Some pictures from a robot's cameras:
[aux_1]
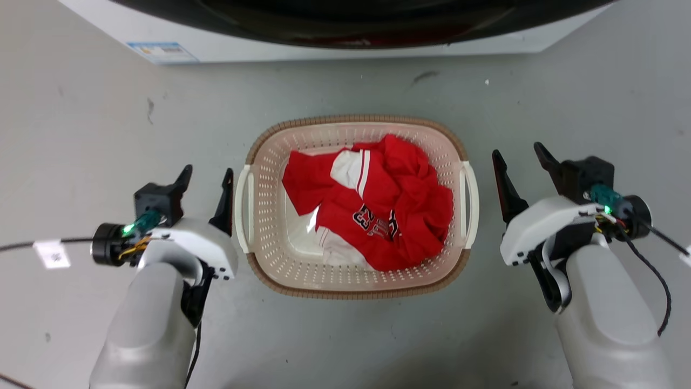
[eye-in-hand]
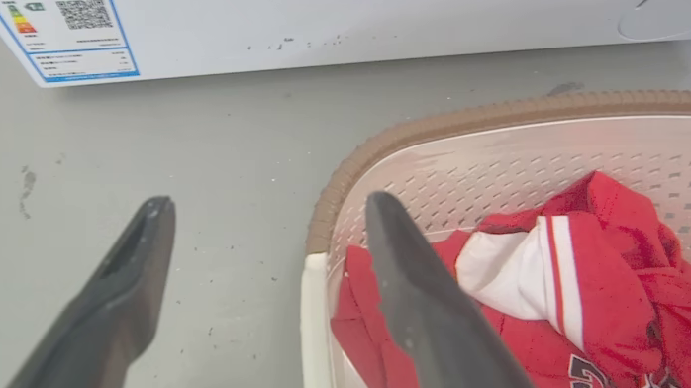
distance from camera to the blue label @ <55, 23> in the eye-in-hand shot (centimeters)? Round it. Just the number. 27
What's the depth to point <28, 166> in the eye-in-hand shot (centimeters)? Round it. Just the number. 34
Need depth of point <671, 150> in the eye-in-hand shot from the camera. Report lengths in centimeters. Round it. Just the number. 30
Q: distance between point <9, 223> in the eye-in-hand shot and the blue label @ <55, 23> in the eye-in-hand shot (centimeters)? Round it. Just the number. 16
